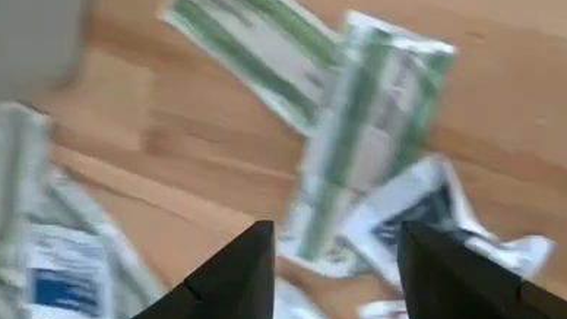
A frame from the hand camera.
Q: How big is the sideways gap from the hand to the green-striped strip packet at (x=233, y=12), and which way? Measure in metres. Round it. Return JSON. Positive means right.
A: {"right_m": -0.03}
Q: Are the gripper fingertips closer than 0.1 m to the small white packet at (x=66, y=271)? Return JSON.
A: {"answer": false}
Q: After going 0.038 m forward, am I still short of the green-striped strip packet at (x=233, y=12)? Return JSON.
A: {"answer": true}
